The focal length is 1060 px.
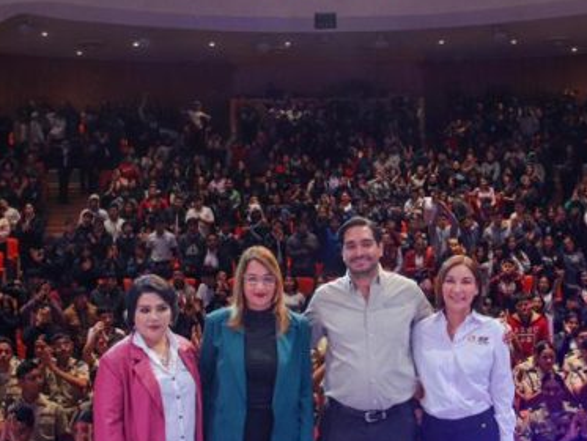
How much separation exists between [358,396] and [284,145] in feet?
47.3

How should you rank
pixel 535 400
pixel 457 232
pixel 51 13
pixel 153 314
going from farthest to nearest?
1. pixel 51 13
2. pixel 457 232
3. pixel 535 400
4. pixel 153 314

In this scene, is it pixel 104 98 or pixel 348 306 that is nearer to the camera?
pixel 348 306

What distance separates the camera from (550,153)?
16435mm

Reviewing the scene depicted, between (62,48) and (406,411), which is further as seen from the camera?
(62,48)

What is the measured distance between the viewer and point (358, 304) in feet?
13.1

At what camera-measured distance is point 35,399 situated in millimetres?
6700

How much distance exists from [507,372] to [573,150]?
13.0 metres

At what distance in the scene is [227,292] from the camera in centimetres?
1054

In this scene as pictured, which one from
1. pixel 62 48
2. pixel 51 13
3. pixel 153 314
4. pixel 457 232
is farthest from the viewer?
pixel 62 48

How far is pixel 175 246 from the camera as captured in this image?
484 inches

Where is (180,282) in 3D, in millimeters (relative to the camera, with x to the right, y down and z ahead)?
(-1115, 615, 10575)

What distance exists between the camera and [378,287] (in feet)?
13.1

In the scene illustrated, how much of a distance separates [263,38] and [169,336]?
16.3 meters

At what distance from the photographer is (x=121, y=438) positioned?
368 centimetres

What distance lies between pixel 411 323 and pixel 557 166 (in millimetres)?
12733

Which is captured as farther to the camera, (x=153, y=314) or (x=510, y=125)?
(x=510, y=125)

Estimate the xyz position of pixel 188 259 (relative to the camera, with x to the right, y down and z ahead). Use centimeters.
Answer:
(-118, 44, 1207)

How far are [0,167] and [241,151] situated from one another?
13.6ft

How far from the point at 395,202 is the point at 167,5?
5.31 m

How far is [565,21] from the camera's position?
56.7ft

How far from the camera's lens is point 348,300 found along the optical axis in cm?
399

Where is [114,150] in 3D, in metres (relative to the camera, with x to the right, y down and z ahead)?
(-2.92, -1.14, 17.56)
